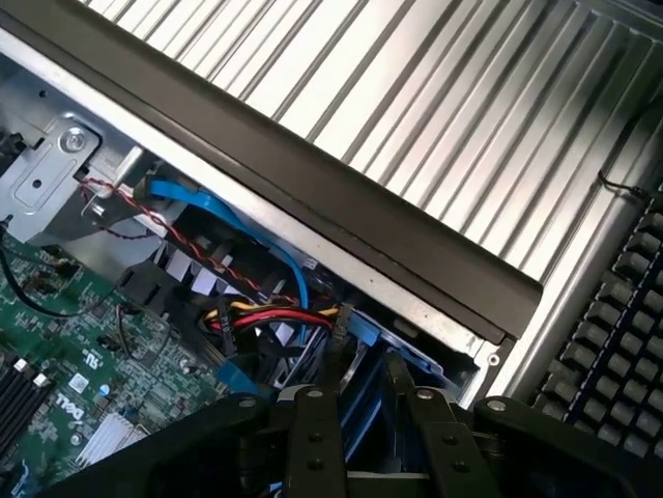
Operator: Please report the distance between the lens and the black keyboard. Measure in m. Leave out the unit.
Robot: 0.30
